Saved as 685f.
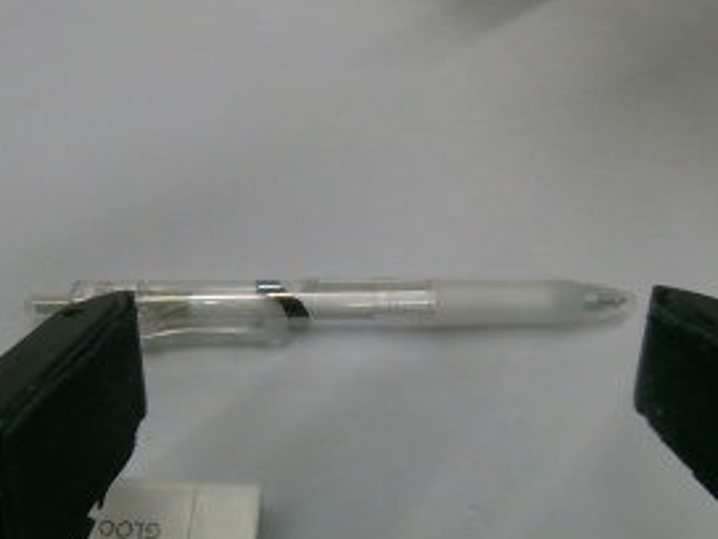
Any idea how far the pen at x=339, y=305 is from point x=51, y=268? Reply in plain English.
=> Between the pen at x=339, y=305 and point x=51, y=268, the distance is 7.6 cm.
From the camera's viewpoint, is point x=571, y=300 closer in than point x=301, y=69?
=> yes
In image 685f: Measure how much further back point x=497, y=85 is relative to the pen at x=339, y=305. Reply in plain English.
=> Along the optical axis, point x=497, y=85 is offset behind the pen at x=339, y=305 by 5.7 cm.
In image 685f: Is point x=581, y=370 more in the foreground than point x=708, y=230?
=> yes
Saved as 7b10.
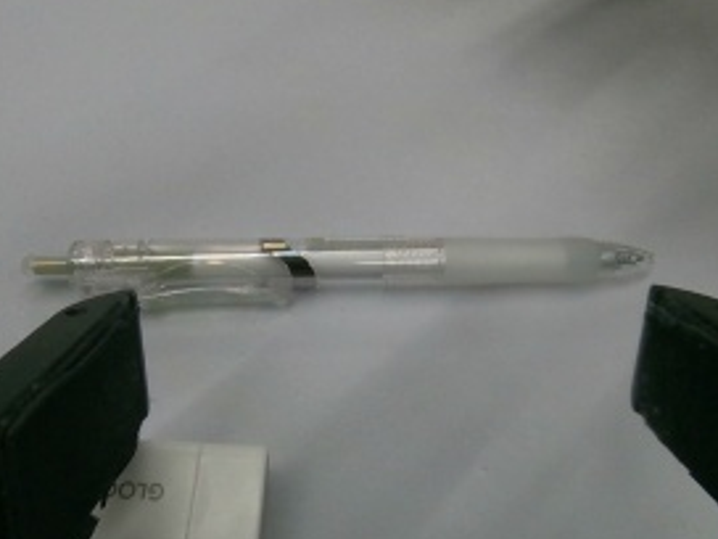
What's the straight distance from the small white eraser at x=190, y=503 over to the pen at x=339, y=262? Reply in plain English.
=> The distance separating the small white eraser at x=190, y=503 and the pen at x=339, y=262 is roughly 6.5 cm.
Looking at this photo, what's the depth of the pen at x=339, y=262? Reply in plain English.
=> The camera's distance to the pen at x=339, y=262 comes out to 14.0 cm.
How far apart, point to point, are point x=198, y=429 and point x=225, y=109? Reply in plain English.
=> From point x=198, y=429 to point x=225, y=109 it is 9.4 cm.
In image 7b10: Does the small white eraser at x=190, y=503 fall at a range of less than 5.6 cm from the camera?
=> no
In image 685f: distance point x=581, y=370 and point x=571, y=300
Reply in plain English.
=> Between point x=581, y=370 and point x=571, y=300, the distance is 2.1 cm.
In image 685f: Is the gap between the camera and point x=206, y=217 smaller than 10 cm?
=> no
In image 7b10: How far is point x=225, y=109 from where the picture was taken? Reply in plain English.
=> The camera is separated from point x=225, y=109 by 16.8 cm.
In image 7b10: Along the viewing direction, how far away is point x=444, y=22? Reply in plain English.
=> The depth of point x=444, y=22 is 19.7 cm.
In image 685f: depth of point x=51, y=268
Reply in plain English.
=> By my estimate, point x=51, y=268 is 14.6 cm from the camera.
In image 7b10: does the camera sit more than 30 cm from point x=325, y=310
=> no
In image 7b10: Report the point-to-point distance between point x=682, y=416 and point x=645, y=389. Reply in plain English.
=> The distance separating point x=682, y=416 and point x=645, y=389 is roughly 0.7 cm.
